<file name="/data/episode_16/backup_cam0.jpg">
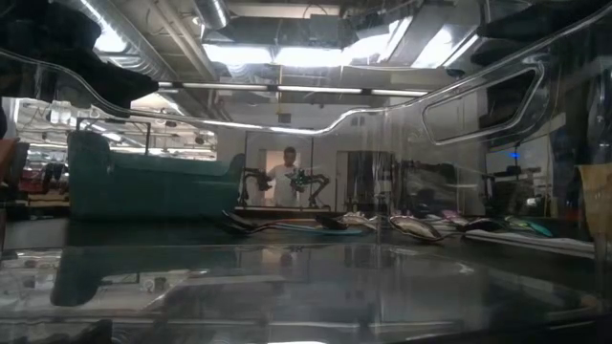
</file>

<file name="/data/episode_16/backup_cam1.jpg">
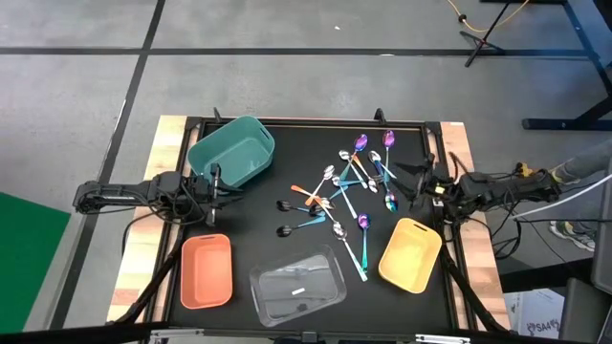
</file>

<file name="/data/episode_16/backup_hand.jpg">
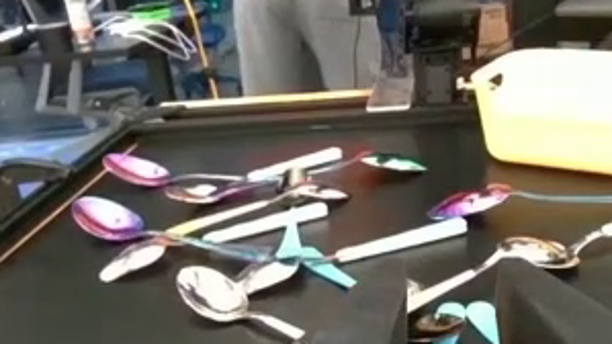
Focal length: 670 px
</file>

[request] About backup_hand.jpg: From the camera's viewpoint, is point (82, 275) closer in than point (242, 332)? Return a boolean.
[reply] false
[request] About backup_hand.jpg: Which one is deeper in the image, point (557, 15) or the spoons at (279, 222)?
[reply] point (557, 15)
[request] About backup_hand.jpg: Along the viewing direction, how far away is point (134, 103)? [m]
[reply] 3.277
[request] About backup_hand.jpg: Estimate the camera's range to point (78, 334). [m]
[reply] 0.435
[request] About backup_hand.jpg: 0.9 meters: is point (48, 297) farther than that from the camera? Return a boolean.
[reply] false
